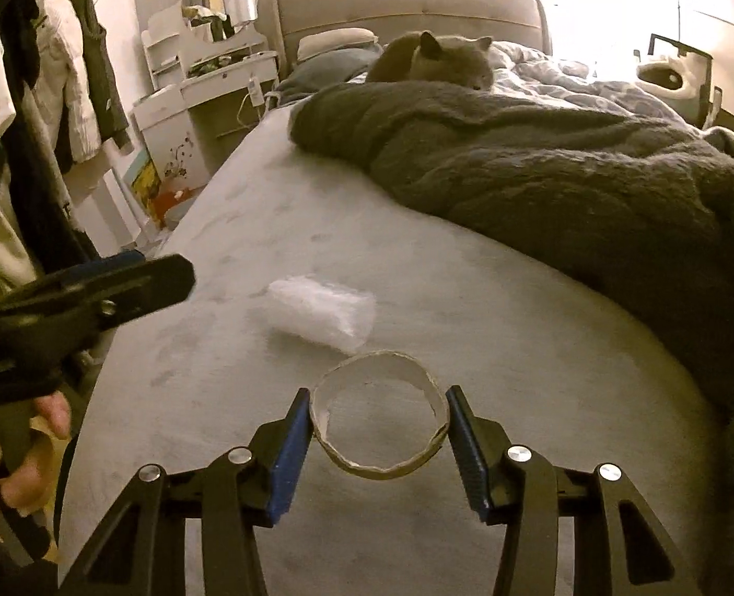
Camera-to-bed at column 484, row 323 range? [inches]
7.0
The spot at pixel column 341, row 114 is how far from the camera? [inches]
12.6
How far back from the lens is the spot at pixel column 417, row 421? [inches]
5.6
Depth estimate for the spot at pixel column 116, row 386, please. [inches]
7.1
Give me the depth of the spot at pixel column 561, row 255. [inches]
7.2
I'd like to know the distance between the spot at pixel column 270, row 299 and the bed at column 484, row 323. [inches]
4.9
